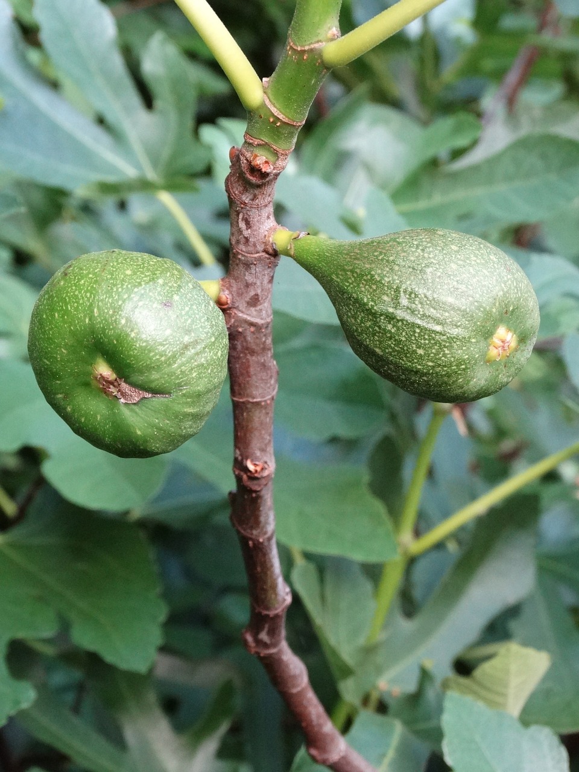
The yellow-green stem at (406,523) sits 36.2 cm from the camera.
The green fig at (427,307) sits 23.5 cm from the camera.
The spot at (239,214) sits 24.4 cm from the camera.
The fig tree leaf at (457,602) sits 37.0 cm from the camera.
The brown woody branch at (259,447) sits 25.5 cm from the camera.
The pale green leaf underside at (503,678) sits 31.7 cm from the camera.
The spot at (0,520) appears at a camera distance of 40.0 cm.
The spot at (339,150) appears at a camera distance of 46.6 cm.
